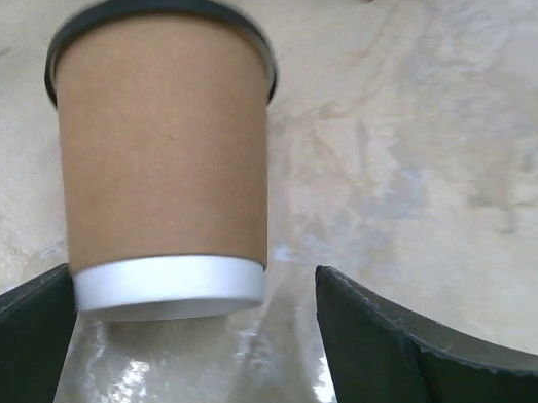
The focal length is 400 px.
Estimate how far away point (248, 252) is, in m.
0.12
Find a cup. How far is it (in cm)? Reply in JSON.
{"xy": [160, 74], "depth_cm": 11.9}
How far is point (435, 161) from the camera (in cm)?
21.1
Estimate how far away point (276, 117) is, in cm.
21.8
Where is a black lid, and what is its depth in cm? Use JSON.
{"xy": [146, 1], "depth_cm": 12.2}
